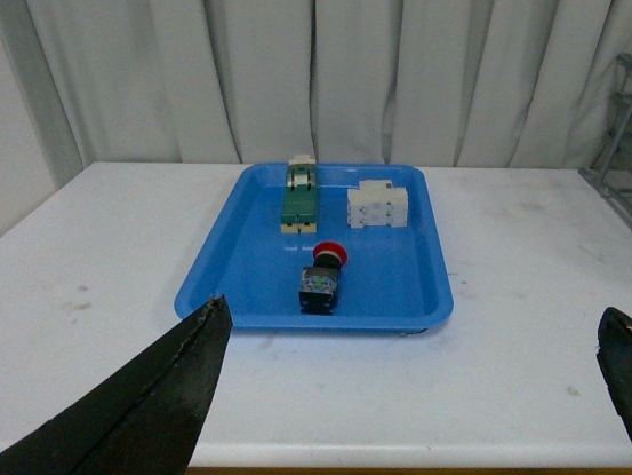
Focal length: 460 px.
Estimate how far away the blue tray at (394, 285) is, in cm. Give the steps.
Physical span: about 26.3 cm
Opposite edges: (205, 243), (440, 250)
Span in the image = sqrt((440 - 205)^2 + (250 - 243)^2) = 235 px
Distance from the camera = focal length * physical span / span in the image = 460 * 26.3 / 235 = 51.5 cm
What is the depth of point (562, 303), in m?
0.490
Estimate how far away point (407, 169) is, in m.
0.683
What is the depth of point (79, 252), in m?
0.538
